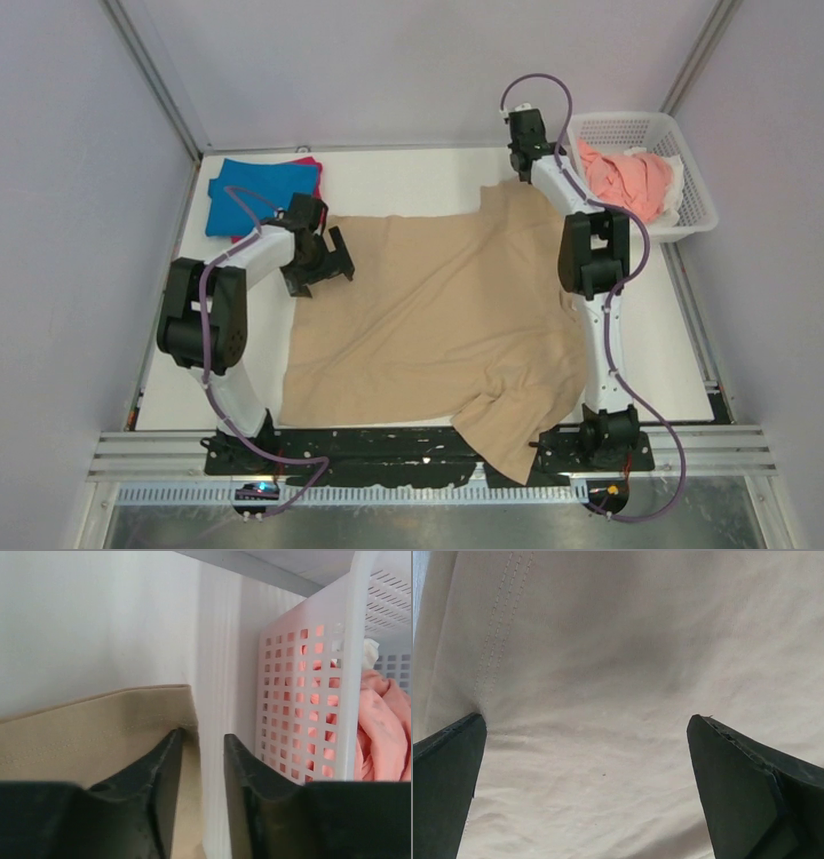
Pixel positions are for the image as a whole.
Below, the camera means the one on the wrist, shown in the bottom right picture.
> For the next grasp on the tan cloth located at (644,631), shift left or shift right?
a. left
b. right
b
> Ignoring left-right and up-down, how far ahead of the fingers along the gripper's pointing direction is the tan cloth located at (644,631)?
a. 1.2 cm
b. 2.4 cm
b
